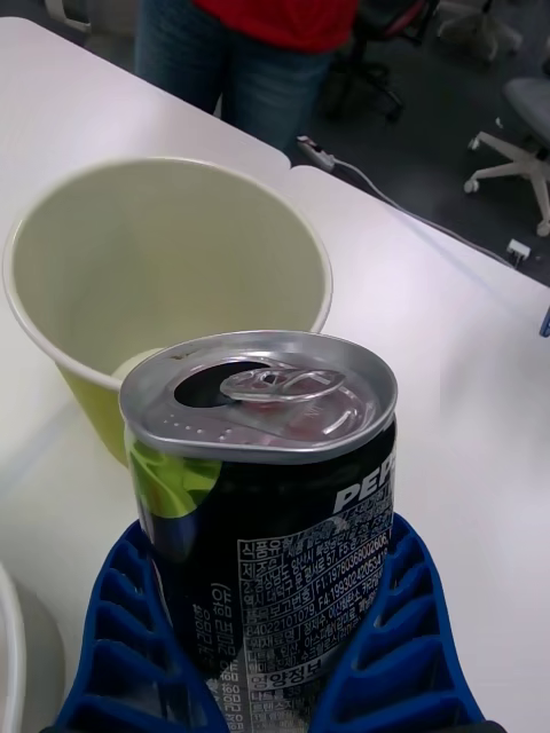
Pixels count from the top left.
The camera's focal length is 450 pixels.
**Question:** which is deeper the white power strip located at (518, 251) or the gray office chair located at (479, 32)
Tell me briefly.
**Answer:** The gray office chair is further away.

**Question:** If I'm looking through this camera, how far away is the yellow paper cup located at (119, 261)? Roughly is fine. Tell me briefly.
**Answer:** That's 385 millimeters.

